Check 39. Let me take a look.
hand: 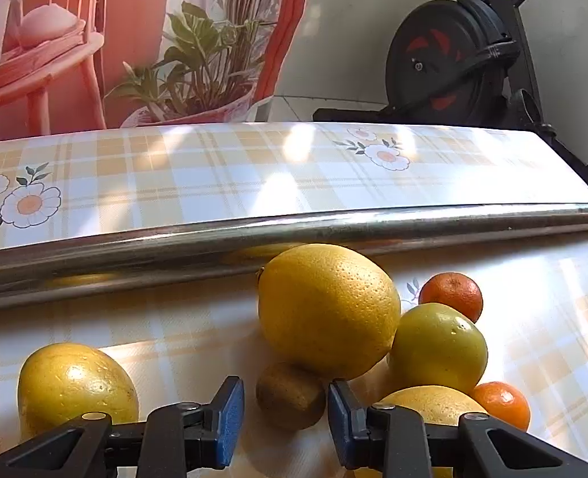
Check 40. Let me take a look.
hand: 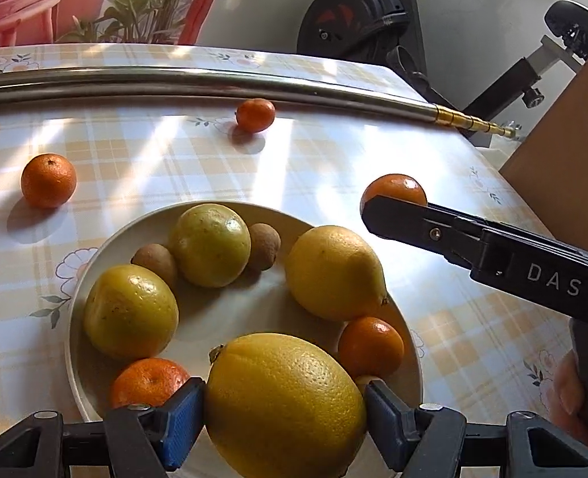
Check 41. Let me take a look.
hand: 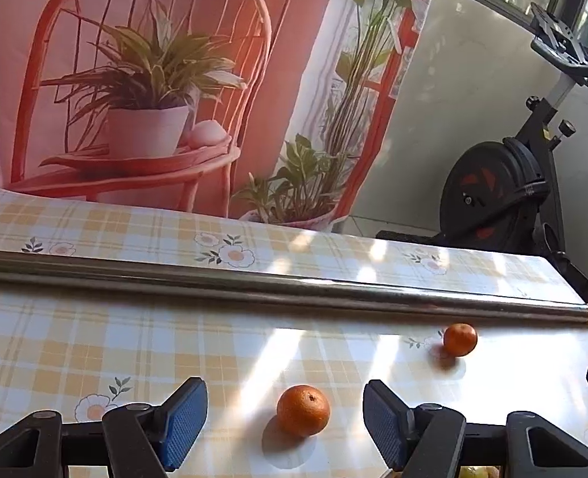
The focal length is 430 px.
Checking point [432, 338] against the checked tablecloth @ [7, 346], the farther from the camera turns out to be point [432, 338].
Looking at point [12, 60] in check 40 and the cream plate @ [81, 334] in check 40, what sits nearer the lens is the cream plate @ [81, 334] in check 40.
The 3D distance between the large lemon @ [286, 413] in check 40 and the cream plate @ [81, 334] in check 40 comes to 0.118 metres.
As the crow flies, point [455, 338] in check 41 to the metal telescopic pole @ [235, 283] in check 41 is 0.222 metres.
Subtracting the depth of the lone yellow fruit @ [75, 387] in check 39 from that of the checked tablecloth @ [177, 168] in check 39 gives 0.156 metres.
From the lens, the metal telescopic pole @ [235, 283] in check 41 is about 0.371 metres away.
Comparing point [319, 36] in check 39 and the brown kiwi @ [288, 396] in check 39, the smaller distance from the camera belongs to the brown kiwi @ [288, 396] in check 39.
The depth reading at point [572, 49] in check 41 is 1.079 metres.
